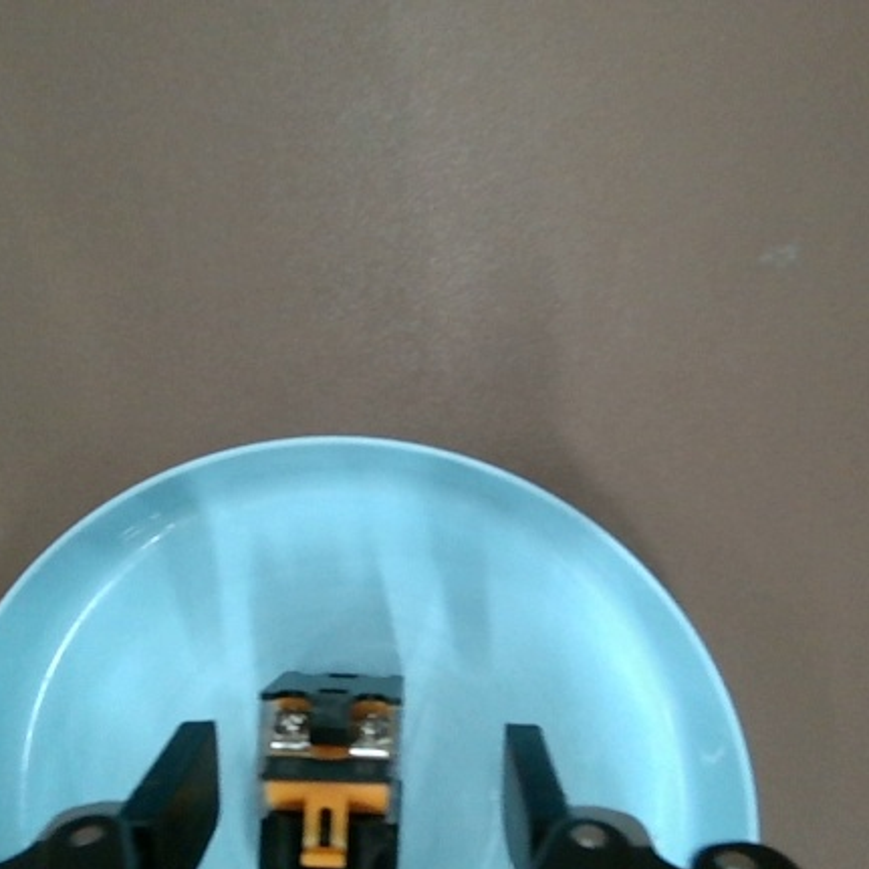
The range from the camera to the light blue plate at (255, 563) is 7.2 inches.
For alignment with the light blue plate, the direction of travel is left.
From the wrist cam's viewpoint, getting the tool on the light blue plate means going up.
